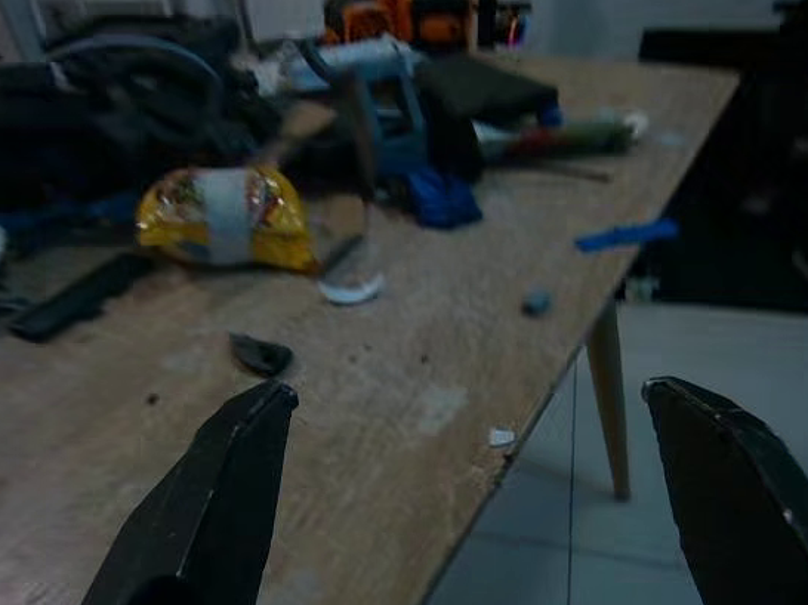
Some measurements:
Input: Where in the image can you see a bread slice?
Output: Bread slice not visible
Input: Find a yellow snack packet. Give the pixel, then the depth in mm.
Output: (225, 215), 363 millimeters
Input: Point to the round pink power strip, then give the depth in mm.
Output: Not found
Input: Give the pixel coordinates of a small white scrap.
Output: (349, 286)
